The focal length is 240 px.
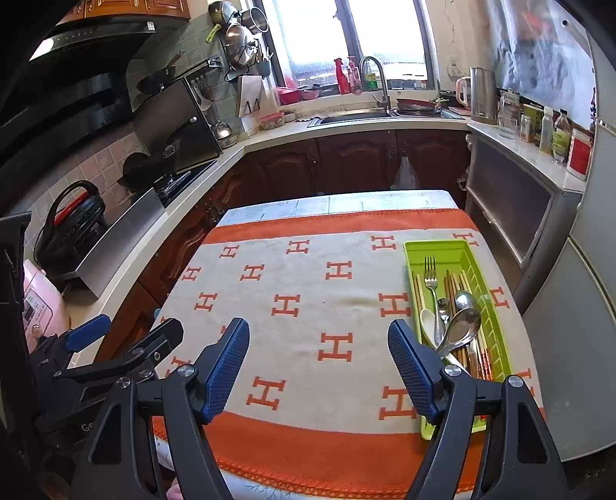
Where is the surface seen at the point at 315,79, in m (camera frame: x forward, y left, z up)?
(1.262, 0.019, 1.284)

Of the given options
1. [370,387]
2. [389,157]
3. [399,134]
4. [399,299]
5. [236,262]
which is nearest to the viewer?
[370,387]

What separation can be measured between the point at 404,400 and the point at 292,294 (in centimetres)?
24.8

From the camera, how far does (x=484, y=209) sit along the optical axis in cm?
79.7

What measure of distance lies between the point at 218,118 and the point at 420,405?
4.697 ft

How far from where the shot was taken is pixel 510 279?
0.67 metres

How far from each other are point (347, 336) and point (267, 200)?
3.401 ft

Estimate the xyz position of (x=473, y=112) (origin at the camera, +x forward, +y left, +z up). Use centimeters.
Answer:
(79.8, -77.2, 75.4)

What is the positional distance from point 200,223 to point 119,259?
1.089 feet

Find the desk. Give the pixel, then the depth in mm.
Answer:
(270, 219), 610 mm

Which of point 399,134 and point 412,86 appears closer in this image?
point 399,134

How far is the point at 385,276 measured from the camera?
389mm

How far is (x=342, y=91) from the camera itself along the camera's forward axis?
1232 millimetres

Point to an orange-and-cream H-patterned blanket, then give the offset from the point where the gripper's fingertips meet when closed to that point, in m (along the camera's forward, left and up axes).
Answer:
(308, 308), offset (0.245, 0.017, -0.034)

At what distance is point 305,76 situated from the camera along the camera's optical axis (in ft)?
4.15

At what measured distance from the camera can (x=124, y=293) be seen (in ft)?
1.32

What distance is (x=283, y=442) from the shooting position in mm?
226

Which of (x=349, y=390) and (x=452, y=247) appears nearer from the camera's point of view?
(x=349, y=390)

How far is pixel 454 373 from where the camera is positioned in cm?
7.2

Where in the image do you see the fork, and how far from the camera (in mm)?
[431, 277], 356 mm

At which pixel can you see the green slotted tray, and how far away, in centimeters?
[435,250], 37.0 centimeters
